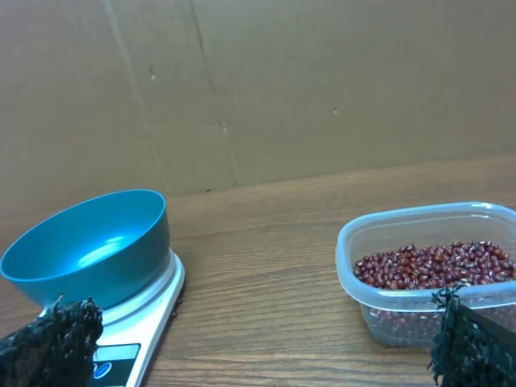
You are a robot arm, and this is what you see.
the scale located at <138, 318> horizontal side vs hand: left
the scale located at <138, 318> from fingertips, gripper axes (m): left: 0.13, down: 0.19, forward: 0.19
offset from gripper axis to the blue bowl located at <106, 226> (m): left: 0.21, down: 0.15
